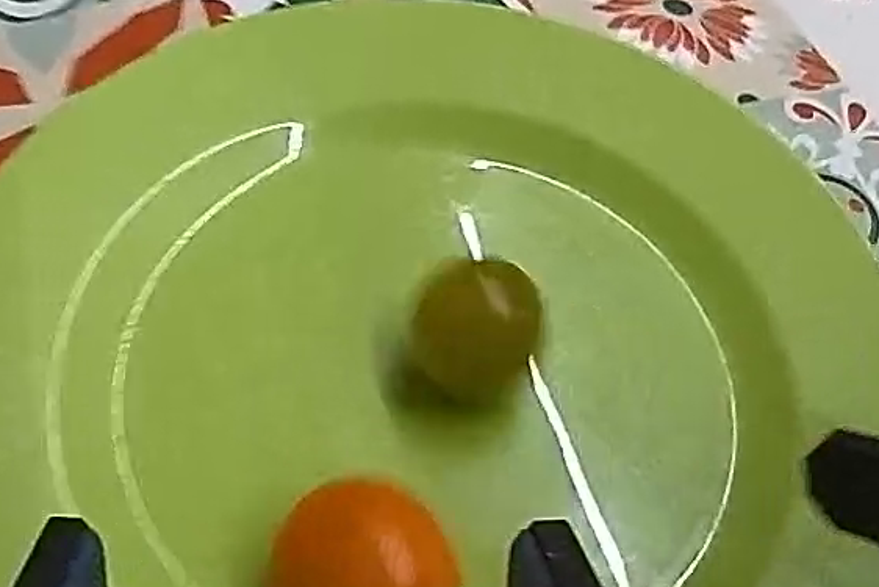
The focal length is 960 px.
Question: Width across the small green fruit located at <479, 326>, please. Measure in mm.
Answer: 26

Question: How far is the small orange fruit located at <366, 568> away from the green plate located at <257, 205> (mm)?
Answer: 104

Question: Depth-wise, the green plate located at <257, 205> or the small orange fruit located at <366, 568>: which comes first?
Answer: small orange fruit

Question: Report the depth value at the small green fruit located at <479, 326>. Measure in mm.
Answer: 185

